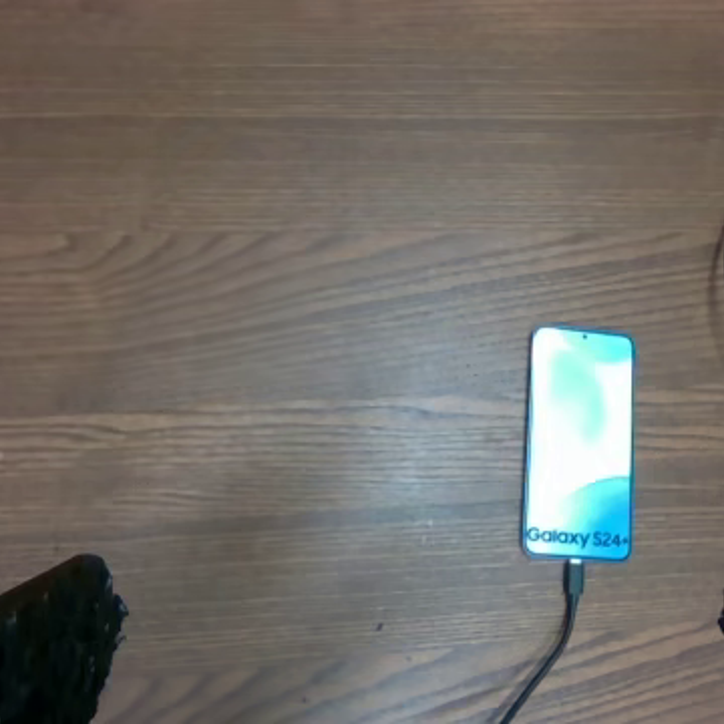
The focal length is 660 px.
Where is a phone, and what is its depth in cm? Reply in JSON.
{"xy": [580, 461], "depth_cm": 44.9}
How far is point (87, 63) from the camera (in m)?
0.465
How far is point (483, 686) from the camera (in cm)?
41.7
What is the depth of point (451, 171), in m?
0.488
